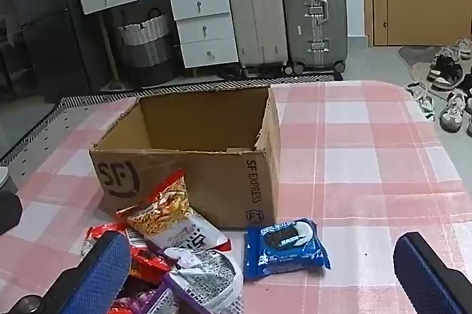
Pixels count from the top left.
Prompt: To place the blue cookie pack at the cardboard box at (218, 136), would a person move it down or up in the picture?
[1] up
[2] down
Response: 1

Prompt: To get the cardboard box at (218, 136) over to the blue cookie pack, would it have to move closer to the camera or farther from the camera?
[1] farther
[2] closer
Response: 2

